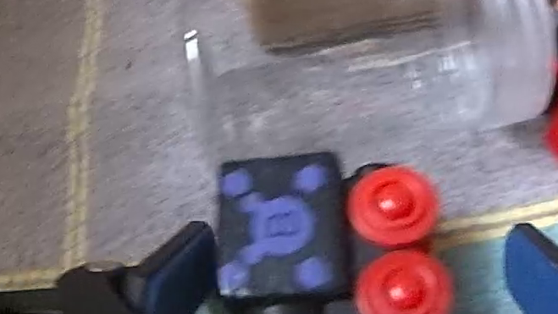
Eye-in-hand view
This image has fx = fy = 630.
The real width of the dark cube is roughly 2.7 cm.
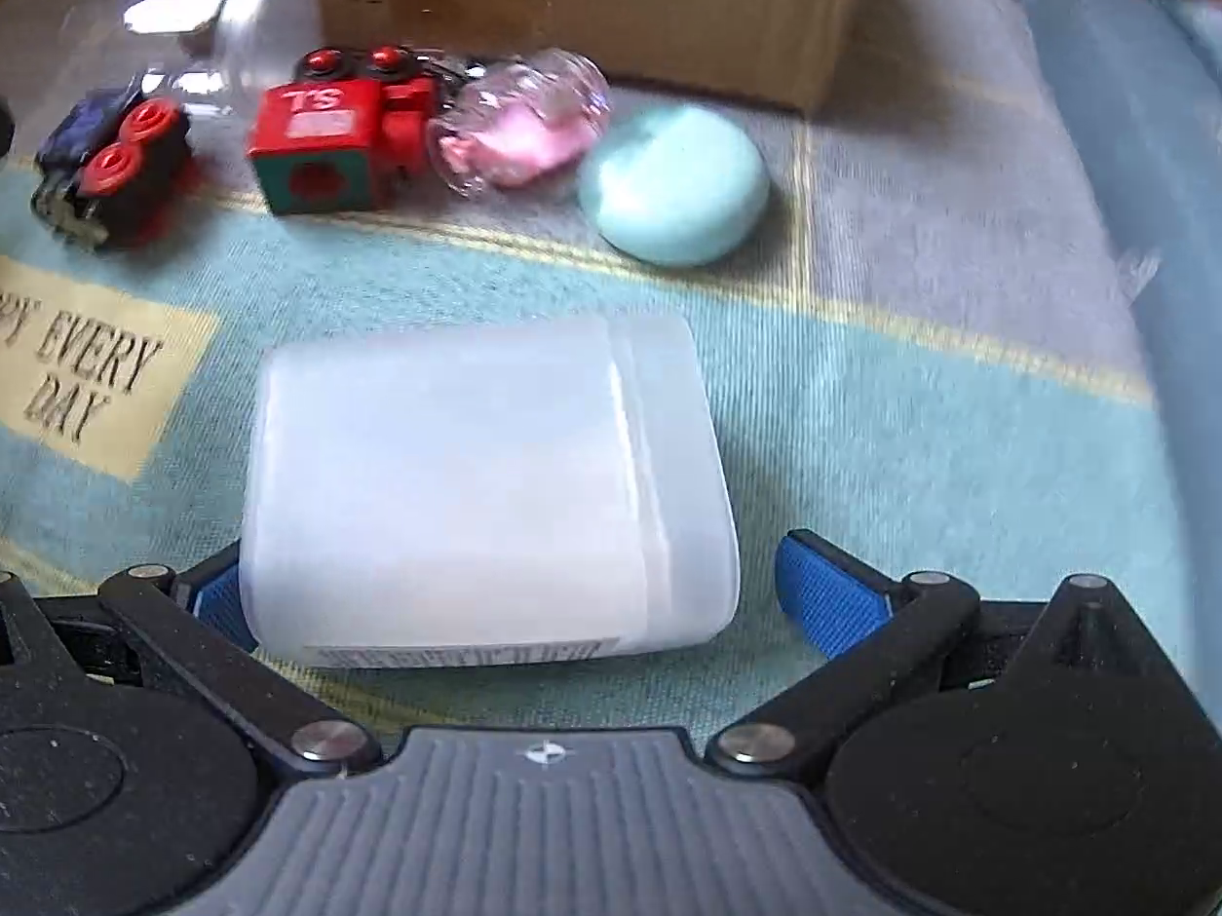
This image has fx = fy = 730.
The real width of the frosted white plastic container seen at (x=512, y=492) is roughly 7.4 cm.
